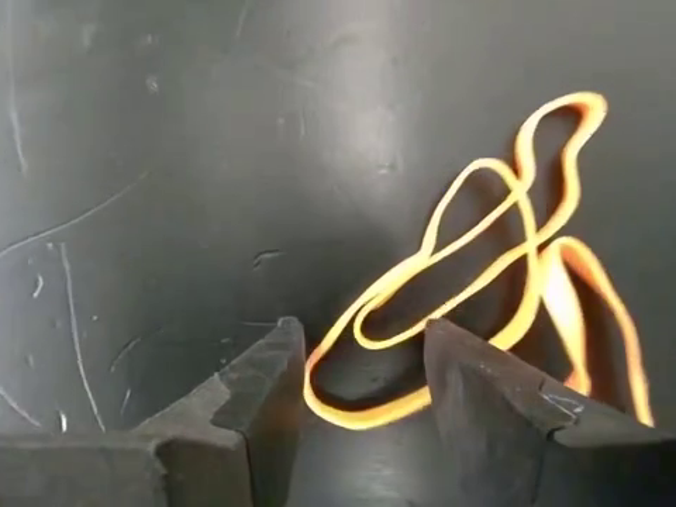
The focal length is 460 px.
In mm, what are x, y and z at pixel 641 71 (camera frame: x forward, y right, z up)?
(117, 76, 46)

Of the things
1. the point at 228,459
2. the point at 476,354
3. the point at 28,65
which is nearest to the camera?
the point at 228,459

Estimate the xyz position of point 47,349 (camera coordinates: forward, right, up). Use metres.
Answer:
(0.111, -0.073, -0.024)

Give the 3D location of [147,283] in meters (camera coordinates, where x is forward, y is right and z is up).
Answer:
(0.112, -0.048, -0.008)

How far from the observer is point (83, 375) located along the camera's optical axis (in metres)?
0.112

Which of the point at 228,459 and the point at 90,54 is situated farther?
the point at 90,54

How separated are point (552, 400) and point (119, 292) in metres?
0.098

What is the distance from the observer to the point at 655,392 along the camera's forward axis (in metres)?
0.119

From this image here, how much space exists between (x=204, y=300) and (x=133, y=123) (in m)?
0.047

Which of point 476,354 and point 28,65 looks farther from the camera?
point 28,65

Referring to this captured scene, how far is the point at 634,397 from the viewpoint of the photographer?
4.53 inches

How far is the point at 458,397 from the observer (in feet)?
0.283

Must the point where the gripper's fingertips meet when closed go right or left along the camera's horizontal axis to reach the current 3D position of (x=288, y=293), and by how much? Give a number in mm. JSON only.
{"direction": "left", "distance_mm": 19}

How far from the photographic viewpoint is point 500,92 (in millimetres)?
115

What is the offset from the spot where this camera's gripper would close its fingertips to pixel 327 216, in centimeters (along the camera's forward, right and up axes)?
(0.4, -1.0, 2.9)

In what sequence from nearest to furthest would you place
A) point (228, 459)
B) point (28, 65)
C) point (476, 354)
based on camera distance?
point (228, 459), point (476, 354), point (28, 65)

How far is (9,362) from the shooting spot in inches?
4.37

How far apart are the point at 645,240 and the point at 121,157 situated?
13.4 cm

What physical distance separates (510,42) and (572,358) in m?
0.080

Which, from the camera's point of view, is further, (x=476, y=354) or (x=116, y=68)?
(x=116, y=68)

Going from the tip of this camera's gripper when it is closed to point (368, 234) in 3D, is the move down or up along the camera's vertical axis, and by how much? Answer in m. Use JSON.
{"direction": "up", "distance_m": 0.025}

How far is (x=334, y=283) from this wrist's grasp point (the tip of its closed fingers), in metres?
0.016

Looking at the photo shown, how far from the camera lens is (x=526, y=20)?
4.52 inches

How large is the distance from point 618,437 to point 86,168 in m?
0.119

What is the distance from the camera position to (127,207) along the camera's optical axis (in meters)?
0.111

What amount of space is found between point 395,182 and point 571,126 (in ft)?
0.152

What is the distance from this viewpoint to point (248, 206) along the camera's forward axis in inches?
4.44
